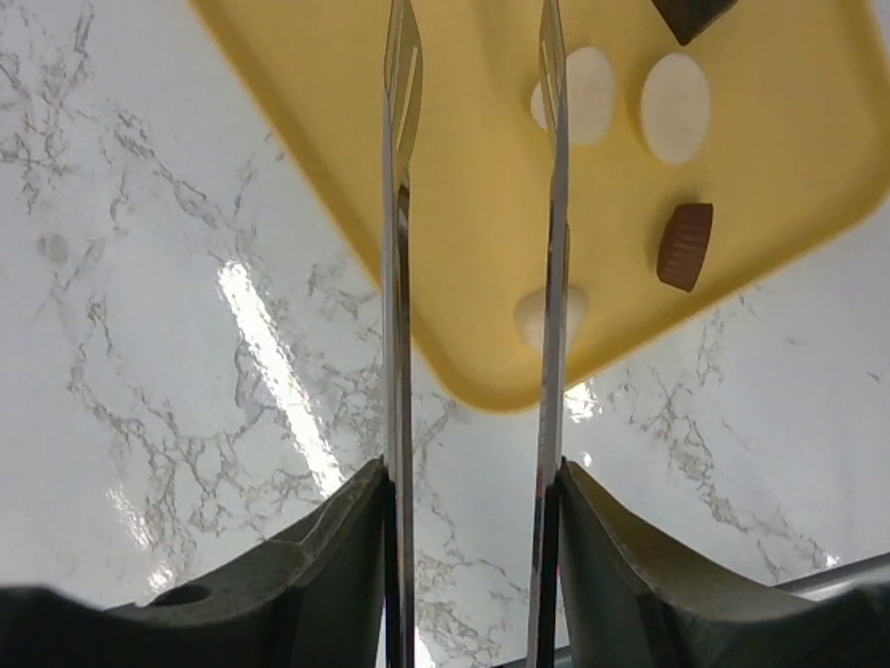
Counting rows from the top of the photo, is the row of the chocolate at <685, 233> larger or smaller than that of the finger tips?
Smaller
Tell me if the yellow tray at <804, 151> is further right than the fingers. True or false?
True
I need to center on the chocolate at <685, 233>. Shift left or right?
Right
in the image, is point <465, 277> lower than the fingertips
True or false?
False
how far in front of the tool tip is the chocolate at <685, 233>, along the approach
13.0 cm
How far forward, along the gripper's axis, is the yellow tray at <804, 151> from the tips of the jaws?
16.4 cm
